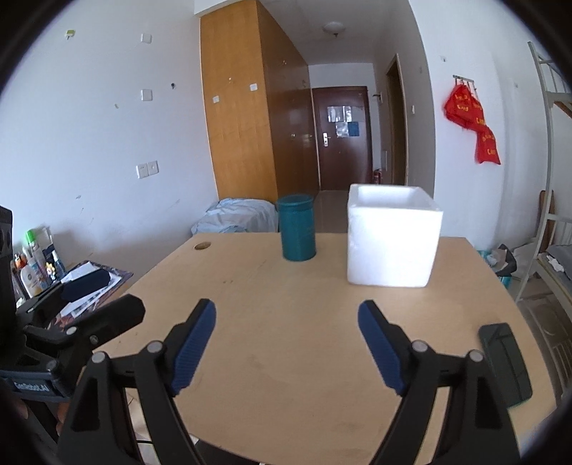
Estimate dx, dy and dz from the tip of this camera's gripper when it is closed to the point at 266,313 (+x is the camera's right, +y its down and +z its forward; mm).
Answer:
(-35, 86, 241)

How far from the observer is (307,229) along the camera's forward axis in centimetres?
49.4

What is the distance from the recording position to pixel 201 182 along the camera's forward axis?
1676 millimetres

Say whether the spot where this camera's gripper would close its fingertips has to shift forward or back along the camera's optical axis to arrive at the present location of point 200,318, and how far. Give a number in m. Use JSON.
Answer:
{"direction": "back", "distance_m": 0.037}

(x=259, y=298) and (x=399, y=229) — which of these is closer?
(x=399, y=229)

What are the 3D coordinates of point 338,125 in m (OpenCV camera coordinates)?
(0.929, -2.124, 3.450)

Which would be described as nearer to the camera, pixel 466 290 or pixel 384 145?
pixel 466 290

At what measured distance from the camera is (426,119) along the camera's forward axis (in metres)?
1.23

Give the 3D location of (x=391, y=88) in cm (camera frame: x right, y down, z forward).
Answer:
(133.5, -198.0, 203.5)

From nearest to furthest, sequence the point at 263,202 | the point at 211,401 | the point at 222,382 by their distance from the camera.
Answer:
the point at 211,401 → the point at 222,382 → the point at 263,202

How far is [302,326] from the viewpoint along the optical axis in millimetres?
335

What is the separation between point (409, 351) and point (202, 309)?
3.71 inches

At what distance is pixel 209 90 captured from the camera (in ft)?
4.83

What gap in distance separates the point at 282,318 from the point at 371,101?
4.08 m

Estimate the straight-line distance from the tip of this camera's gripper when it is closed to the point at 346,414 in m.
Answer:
0.19

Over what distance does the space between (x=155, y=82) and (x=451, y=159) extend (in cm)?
214.9

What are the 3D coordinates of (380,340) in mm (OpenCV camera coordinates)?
(41, 42, 82)

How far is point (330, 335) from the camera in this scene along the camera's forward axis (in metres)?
0.31

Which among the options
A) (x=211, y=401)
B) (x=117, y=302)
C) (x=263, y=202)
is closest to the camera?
(x=117, y=302)

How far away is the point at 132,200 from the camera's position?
1040mm

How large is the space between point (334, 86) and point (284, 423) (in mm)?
4293

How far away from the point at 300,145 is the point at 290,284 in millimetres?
2486

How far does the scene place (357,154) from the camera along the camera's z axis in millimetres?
3603

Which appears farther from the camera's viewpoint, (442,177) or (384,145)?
(384,145)

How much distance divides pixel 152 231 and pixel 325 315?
1284mm

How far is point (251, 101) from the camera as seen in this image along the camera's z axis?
146.2 cm

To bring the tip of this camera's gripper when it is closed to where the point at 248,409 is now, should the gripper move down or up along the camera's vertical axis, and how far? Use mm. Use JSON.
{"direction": "down", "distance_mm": 168}
